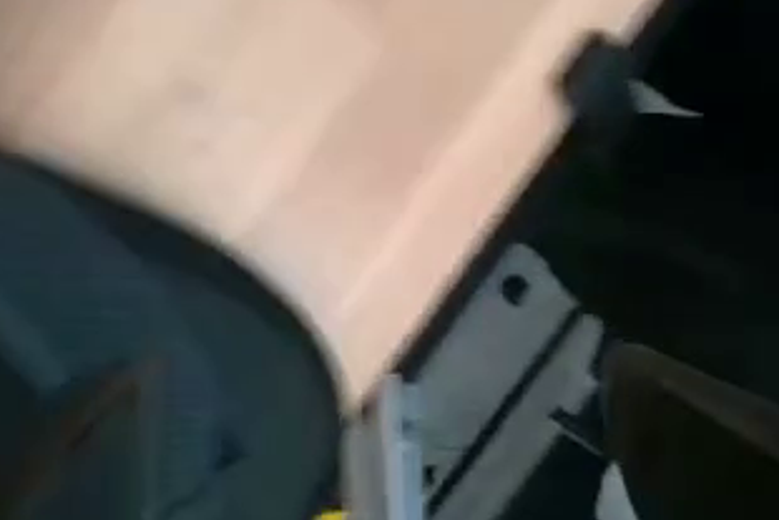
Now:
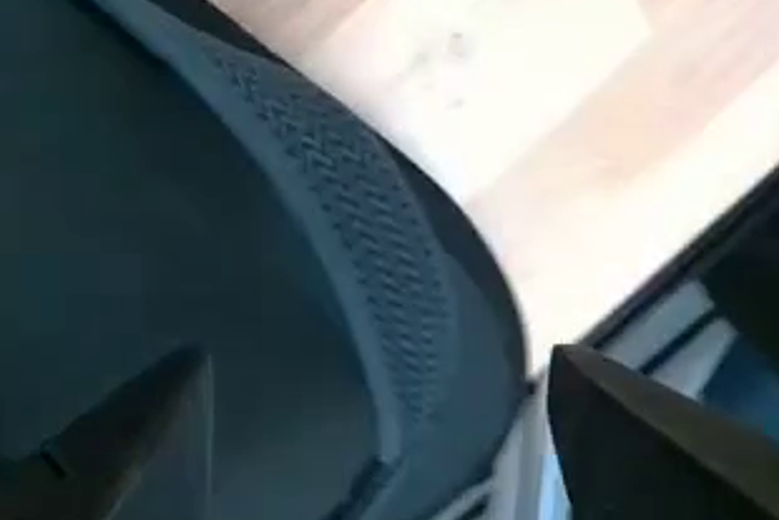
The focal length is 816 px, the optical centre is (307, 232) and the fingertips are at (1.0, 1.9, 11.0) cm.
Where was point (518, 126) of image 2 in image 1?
[275, 155]
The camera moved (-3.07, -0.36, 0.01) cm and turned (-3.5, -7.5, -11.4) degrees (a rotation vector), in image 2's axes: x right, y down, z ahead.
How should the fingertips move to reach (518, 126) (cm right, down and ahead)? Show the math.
Same point in image 1: (275, 155)
Lens distortion: small
With the camera's turn undone = (275, 155) rotated by (3.5, 7.5, 11.4) degrees = (403, 110)
Parallax in x = 403 - 518 = -115 px
Pixels from centre = 403 - 307 = 96 px
Depth = (focal length · move right - pixels from centre · move ahead) / parallax = (816 · (-3.07) - 96 · 0.01) / (-115) = (-2505.12 - 0.96) / (-115) = -2506.08 / (-115) = 21.8 cm
Right of the camera = (x - centre x) · depth / focal length = (518 - 307) · 21.8 / 816 = 5.6 cm
Down from the camera = (y - centre y) · depth / focal length = (126 - 232) · 21.8 / 816 = -2.8 cm
From the fingertips = (right, down, depth) - fingertips = (5.6, -2.8, 21.8) - (1.0, 1.9, 11.0) = (4.6, -4.7, 10.8) cm
If I closed now, would that point be between the fingertips? no
